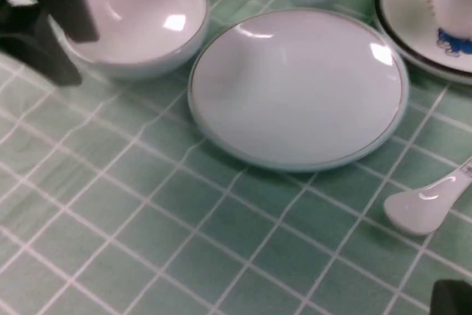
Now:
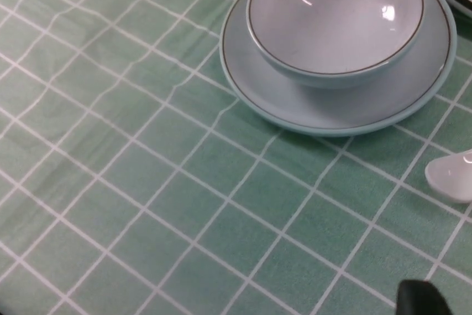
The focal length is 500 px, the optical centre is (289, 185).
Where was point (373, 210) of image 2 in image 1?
[336, 241]
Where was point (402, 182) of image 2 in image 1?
[363, 216]
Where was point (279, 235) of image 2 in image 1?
[245, 265]
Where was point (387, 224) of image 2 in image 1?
[349, 255]
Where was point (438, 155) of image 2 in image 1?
[395, 191]
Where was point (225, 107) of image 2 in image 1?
[194, 144]
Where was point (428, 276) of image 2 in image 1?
[389, 305]
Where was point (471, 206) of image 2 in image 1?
[428, 239]
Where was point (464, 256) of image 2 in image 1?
[423, 286]
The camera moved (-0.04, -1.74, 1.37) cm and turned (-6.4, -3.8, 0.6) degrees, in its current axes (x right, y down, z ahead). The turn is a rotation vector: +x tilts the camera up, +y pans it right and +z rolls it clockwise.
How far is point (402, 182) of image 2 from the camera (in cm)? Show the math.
Match in image 1: (363, 216)
Lens distortion: small
Without the rotation = (363, 216) rotated by (6.4, 3.8, -0.6) degrees = (397, 159)
Shift in y = 159 - 182 = -23 px
Pixels from centre = 159 - 185 = -26 px
Depth = (focal length × move down - pixels from centre × move ahead) / shift = (500 × (-1.74) - (-26) × 1.37) / (-23) = (-870 - (-35.62)) / (-23) = -834.38 / (-23) = 36.3 cm
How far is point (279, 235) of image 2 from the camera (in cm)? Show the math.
Match in image 1: (245, 265)
Lens distortion: small
Without the rotation = (245, 265) rotated by (6.4, 3.8, -0.6) degrees = (279, 209)
Shift in y = 209 - 235 = -26 px
Pixels from centre = 209 - 185 = 24 px
Depth = (focal length × move down - pixels from centre × move ahead) / shift = (500 × (-1.74) - 24 × 1.37) / (-26) = (-870 - 32.88) / (-26) = -902.88 / (-26) = 34.7 cm
